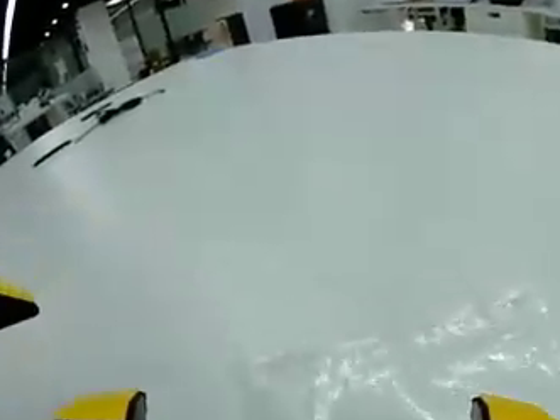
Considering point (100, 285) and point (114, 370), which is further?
point (100, 285)

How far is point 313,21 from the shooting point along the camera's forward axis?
87.78 inches

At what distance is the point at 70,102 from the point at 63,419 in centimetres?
517.2

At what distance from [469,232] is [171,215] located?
262 mm

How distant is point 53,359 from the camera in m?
0.21

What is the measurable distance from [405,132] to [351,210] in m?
0.15

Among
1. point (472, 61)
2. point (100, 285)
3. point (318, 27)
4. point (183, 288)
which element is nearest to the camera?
point (183, 288)

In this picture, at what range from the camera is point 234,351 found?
19.2 cm

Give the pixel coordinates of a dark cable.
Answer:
[93, 121]

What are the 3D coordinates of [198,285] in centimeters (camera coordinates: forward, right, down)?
(24.6, -5.8, 5.3)

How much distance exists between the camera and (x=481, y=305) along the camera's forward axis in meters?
0.17

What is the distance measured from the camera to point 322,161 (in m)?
0.35

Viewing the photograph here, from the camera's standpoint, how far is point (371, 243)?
0.24m

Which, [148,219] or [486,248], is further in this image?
[148,219]

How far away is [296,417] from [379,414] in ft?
0.13

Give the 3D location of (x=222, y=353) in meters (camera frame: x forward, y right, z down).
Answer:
(0.192, -0.034, 0.082)

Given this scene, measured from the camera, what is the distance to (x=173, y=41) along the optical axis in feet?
17.48

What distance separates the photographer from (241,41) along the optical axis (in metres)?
2.90
